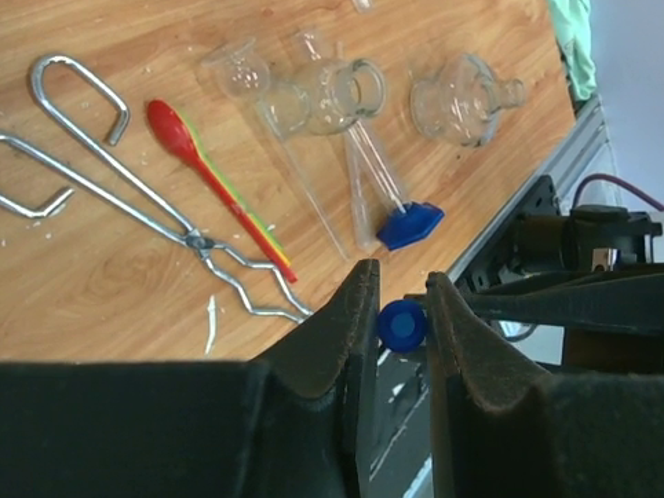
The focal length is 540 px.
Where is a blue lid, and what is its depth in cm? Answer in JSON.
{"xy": [401, 318], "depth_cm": 12.6}
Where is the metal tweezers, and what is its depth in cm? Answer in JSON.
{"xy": [190, 235], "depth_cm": 30.9}
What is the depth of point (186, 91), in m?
0.310
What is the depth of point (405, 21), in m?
0.457
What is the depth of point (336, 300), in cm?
11.4
